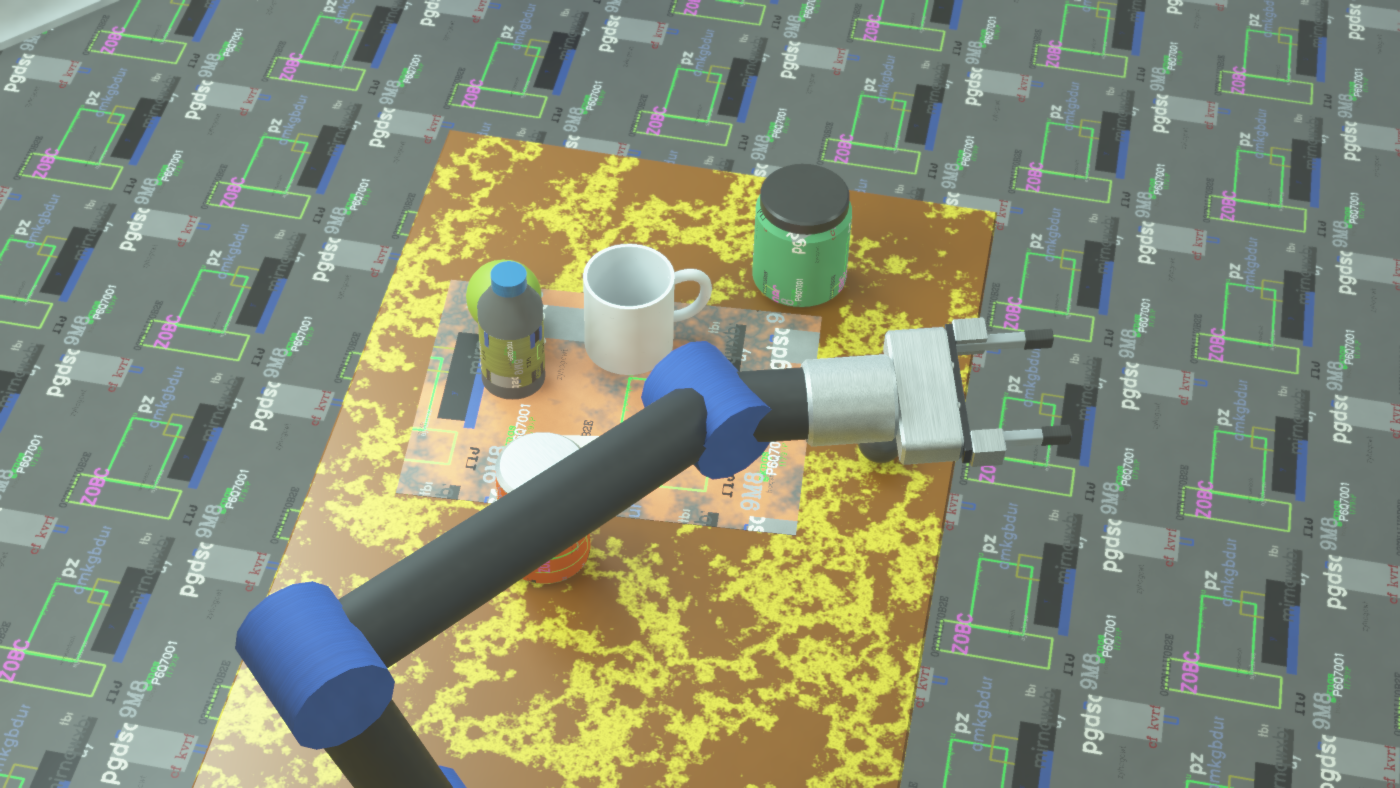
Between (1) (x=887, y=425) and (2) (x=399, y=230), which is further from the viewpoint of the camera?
(2) (x=399, y=230)

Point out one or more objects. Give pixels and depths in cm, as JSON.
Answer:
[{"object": "bottle", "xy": [511, 334], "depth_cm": 212.6}]

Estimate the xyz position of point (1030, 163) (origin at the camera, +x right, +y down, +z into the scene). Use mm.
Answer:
(481, -336, 3691)

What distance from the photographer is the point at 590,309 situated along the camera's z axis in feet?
7.131

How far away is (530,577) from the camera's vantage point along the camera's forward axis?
2045 millimetres

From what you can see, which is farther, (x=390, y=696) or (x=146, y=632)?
(x=146, y=632)

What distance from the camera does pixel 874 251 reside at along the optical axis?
2319 millimetres

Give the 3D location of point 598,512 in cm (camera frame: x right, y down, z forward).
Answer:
(-6.9, 8.0, 172.0)

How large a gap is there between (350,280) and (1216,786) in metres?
1.358

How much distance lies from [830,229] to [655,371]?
0.407 meters

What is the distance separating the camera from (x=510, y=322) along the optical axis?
2.120m

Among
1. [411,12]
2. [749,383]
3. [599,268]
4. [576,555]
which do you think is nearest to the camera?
[749,383]

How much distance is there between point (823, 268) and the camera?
7.320ft

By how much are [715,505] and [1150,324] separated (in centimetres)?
150.6

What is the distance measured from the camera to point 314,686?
1.505m

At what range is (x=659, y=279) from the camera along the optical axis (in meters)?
2.212

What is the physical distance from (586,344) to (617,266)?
73 millimetres

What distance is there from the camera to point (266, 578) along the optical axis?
315.3cm
